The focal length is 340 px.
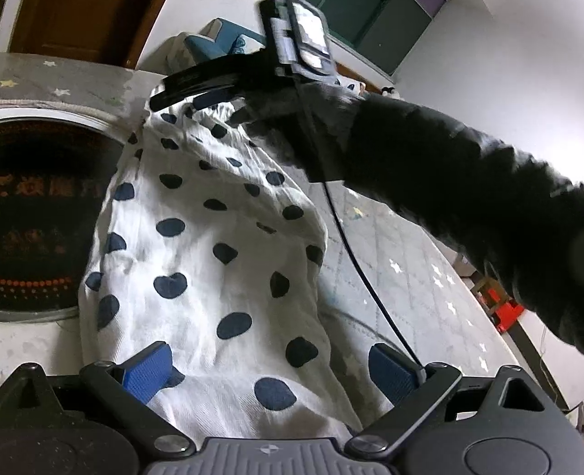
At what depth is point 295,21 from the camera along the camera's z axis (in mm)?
254

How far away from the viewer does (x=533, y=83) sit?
2398 mm

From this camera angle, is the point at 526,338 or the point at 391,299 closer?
the point at 391,299

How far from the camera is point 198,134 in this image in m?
0.37

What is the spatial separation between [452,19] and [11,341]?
439.0 centimetres

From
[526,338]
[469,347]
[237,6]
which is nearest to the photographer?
[469,347]

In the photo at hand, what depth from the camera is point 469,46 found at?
2.89 metres

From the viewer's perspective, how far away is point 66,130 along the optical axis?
27.0 centimetres

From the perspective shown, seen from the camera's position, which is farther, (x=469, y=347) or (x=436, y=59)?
(x=436, y=59)

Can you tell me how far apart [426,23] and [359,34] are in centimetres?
98.2

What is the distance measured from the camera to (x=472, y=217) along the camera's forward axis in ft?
0.80

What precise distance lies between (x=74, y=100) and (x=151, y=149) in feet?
0.47

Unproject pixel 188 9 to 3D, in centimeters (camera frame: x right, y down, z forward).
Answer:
(-61.7, -146.1, 171.2)

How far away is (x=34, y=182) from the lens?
204mm

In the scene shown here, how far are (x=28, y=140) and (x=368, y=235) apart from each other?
0.41 metres

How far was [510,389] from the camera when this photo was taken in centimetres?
7.5

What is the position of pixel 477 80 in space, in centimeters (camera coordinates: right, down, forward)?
(193.9, -166.4, 286.2)

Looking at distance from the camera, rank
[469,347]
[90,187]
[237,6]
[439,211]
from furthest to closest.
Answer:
[237,6] → [469,347] → [439,211] → [90,187]

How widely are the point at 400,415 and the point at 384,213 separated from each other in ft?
1.68

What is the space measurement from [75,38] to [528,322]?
3.96m

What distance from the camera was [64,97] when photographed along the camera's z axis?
0.30m

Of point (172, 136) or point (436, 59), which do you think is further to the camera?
point (436, 59)

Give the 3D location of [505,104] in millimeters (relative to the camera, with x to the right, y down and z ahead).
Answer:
(2104, -1339, 2659)
